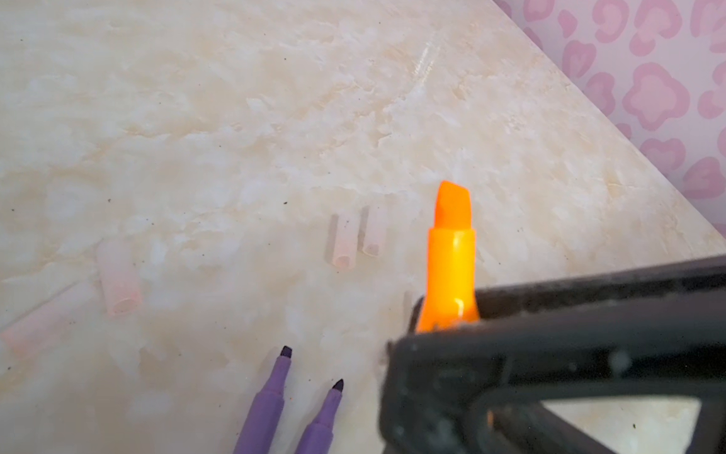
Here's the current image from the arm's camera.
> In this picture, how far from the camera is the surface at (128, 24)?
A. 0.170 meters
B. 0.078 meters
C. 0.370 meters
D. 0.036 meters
C
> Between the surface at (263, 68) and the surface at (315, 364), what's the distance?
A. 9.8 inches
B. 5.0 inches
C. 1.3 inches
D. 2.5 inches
A
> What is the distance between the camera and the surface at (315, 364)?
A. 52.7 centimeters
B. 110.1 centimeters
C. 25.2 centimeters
C
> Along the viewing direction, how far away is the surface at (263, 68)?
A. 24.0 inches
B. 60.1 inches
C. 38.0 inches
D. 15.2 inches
D
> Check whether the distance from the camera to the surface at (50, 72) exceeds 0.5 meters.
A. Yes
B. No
B
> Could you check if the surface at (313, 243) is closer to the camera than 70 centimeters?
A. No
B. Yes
B
